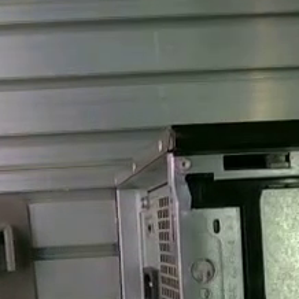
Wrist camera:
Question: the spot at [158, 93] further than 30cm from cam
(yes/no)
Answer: yes

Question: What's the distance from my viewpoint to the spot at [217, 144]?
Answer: 22.0cm

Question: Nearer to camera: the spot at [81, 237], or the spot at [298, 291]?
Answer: the spot at [298, 291]

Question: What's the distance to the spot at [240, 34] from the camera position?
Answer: 41.5cm

